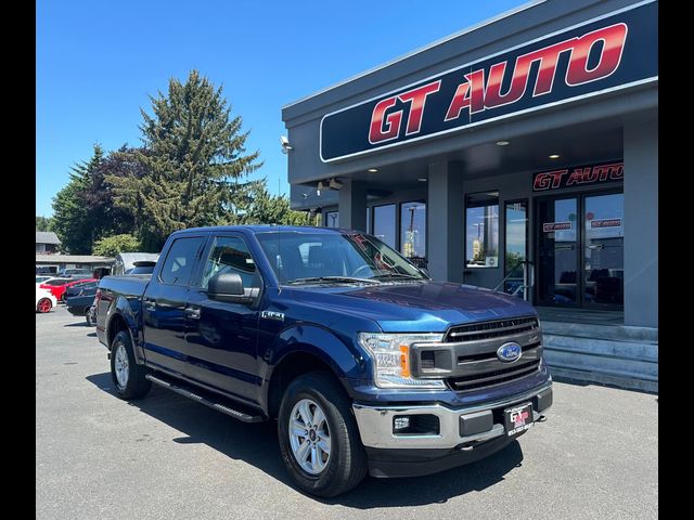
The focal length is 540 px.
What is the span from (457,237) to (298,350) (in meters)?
7.83

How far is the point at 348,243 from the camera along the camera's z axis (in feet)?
17.6

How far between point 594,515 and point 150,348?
465cm

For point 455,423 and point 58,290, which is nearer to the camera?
point 455,423

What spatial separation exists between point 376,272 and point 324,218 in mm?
14432

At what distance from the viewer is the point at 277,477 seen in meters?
4.25

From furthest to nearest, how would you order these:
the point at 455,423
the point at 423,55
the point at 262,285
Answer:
the point at 423,55 > the point at 262,285 > the point at 455,423

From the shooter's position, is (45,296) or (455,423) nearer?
(455,423)

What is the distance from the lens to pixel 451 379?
11.8 feet

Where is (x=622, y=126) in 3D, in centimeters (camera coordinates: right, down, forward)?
(432, -209, 841)

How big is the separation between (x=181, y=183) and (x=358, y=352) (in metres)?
41.7

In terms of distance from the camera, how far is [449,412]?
3443mm

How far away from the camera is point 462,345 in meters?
3.60

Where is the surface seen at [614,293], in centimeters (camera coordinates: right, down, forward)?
(563, 70, 1132)

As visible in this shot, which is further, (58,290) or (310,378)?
(58,290)

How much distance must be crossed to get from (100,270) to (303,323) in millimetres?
17467

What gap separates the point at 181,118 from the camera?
44.6 m

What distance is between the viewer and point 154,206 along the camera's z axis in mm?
41000

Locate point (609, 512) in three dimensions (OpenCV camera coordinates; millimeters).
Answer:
(1752, 1687, 3584)

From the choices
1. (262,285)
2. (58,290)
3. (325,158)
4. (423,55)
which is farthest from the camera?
(58,290)

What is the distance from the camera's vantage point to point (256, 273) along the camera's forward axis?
4.69m

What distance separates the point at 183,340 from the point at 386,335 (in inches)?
104

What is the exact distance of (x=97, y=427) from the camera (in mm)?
5621
